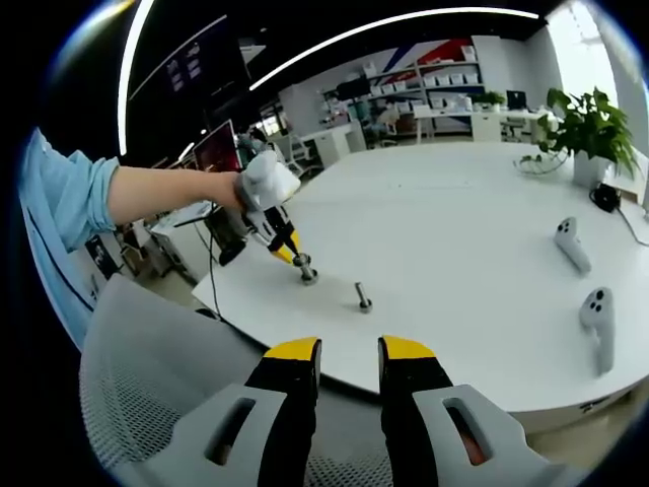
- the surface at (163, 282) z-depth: 2.7 m
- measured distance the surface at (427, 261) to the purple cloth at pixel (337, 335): purple cloth not visible
